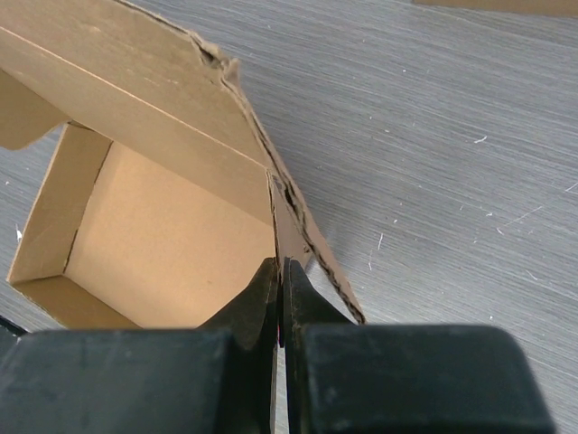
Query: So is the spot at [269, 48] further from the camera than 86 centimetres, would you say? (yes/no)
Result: No.
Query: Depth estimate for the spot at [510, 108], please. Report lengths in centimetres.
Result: 33.6 centimetres, roughly.
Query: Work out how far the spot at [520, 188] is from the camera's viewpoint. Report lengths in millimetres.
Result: Close to 331 millimetres.
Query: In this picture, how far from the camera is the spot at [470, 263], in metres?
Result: Approximately 0.335 metres.
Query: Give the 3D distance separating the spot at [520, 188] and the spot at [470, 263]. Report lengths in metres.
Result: My estimate is 0.084 metres.
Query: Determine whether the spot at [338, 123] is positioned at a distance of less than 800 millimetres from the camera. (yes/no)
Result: Yes.
